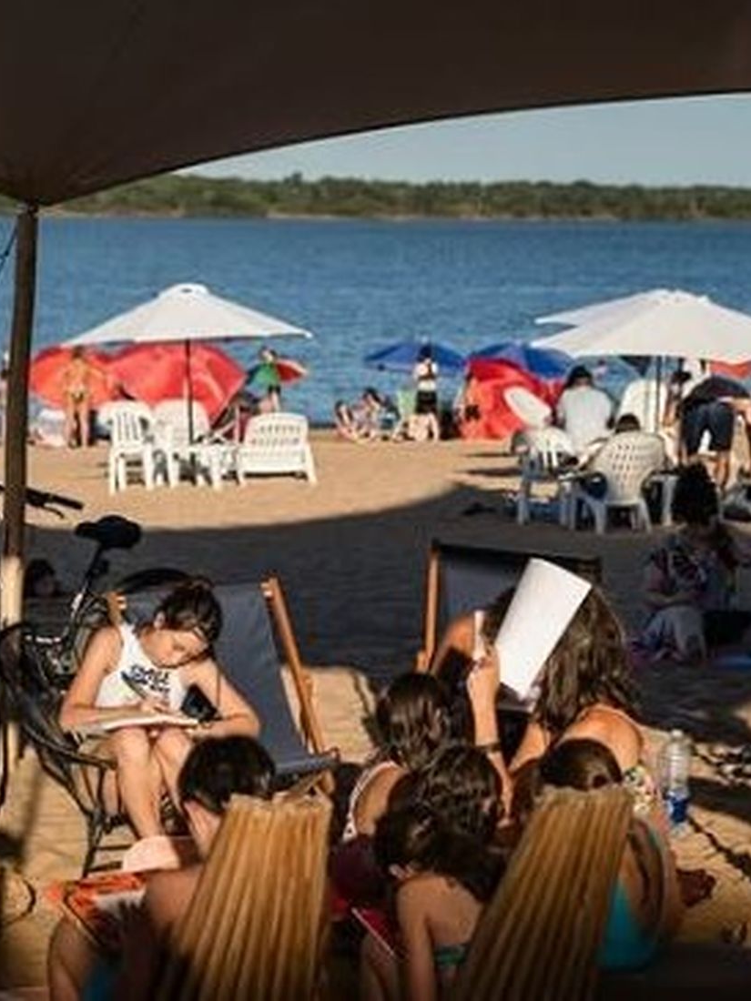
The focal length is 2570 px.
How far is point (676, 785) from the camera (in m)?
7.113
